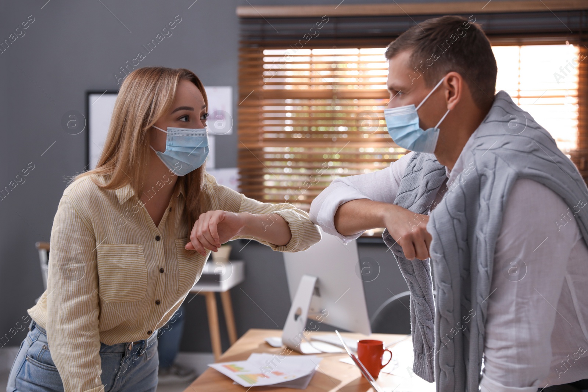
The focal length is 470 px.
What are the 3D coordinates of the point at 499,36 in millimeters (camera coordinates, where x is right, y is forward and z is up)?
(1474, 3377, 1143)

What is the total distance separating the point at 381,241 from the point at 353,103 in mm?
1048

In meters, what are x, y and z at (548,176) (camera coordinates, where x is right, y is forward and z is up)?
(0.45, 0.82, 0.03)

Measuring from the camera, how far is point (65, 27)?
3.77m

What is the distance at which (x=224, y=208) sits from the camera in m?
1.50

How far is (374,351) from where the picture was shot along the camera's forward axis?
1.41 metres

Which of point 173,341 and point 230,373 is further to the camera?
point 173,341

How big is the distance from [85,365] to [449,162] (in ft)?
3.20

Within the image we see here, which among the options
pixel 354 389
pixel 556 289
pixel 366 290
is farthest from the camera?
pixel 366 290

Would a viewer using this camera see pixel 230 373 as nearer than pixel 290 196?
Yes

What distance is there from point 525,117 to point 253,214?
2.50ft

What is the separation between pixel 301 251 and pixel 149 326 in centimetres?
68

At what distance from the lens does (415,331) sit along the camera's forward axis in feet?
4.07

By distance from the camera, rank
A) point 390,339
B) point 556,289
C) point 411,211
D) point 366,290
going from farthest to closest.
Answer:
point 366,290, point 390,339, point 411,211, point 556,289

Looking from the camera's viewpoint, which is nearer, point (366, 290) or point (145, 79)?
point (145, 79)

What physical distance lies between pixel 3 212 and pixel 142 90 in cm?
316

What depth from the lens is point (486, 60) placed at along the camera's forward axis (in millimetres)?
1014

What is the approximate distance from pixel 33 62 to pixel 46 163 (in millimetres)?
822

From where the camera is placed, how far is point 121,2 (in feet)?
12.2

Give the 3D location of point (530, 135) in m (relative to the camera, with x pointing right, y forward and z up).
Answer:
(0.44, 0.88, 0.11)

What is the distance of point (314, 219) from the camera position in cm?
140

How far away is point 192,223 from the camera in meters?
1.38

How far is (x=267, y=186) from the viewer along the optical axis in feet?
11.8
